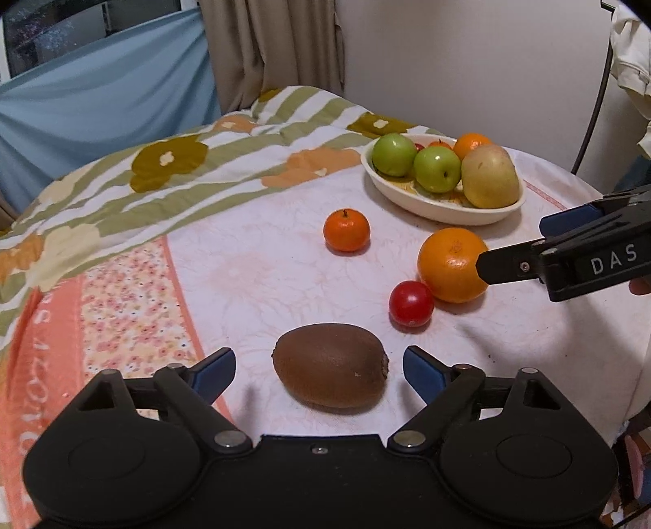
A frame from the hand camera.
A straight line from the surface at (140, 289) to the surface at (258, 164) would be 23.3 inches long.
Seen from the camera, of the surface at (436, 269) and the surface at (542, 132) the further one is the surface at (542, 132).
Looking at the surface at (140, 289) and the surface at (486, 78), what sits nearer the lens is the surface at (140, 289).
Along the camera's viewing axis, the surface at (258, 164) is 29.1 inches out.
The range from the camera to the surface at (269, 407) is 6.7 inches.
